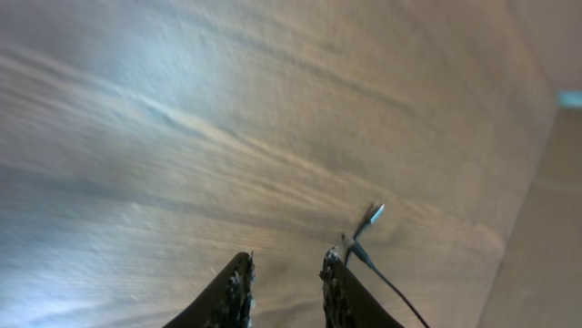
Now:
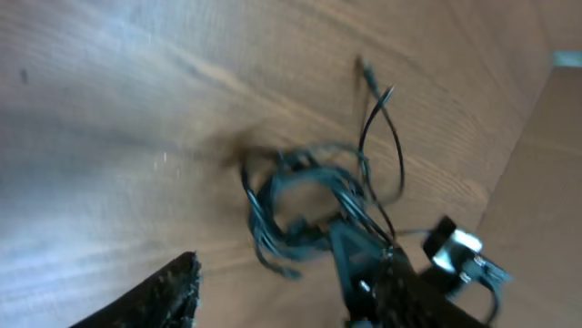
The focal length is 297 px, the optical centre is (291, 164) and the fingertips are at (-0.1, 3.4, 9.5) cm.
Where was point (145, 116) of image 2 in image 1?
[114, 166]
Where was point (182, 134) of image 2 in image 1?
[153, 184]
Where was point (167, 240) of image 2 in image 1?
[137, 295]
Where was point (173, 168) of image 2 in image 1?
[147, 220]
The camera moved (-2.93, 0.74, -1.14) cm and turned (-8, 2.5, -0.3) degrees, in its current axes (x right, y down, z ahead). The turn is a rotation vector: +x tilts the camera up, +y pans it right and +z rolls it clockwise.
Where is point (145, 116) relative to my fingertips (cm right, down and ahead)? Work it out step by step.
Same point in image 1: (114, 166)
Lens distortion: small
Corrected for the turn = (114, 166) rotated by (8, -2.5, 0.3) degrees = (94, 123)
Parallax in x = 94 - 145 = -51 px
Pixels from centre = 94 - 291 = -197 px
Depth = (focal length * move right - pixels from centre * move ahead) / parallax = (297 * (-2.93) - (-197) * (-1.14)) / (-51) = (-870.21 - 224.58) / (-51) = -1094.79 / (-51) = 21.5 cm
Right of the camera ≈ -10.8 cm
Down from the camera ≈ -3.6 cm
From the fingertips = (right, down, depth) - fingertips = (-10.8, -3.6, 21.5) - (-0.1, 3.4, 9.5) = (-10.7, -7.0, 12.0) cm
If I closed now, would that point be between the fingertips? no
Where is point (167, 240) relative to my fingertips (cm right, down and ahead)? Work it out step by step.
Same point in image 1: (137, 295)
Lens distortion: small
Corrected for the turn = (137, 295) rotated by (8, -2.5, 0.3) degrees = (128, 250)
Parallax in x = 128 - 167 = -39 px
Pixels from centre = 128 - 291 = -163 px
Depth = (focal length * move right - pixels from centre * move ahead) / parallax = (297 * (-2.93) - (-163) * (-1.14)) / (-39) = (-870.21 - 185.82) / (-39) = -1056.03 / (-39) = 27.1 cm
Right of the camera ≈ -11.5 cm
Down from the camera ≈ 6.9 cm
From the fingertips = (right, down, depth) - fingertips = (-11.5, 6.9, 27.1) - (-0.1, 3.4, 9.5) = (-11.4, 3.5, 17.6) cm
If I closed now, would that point be between the fingertips? no
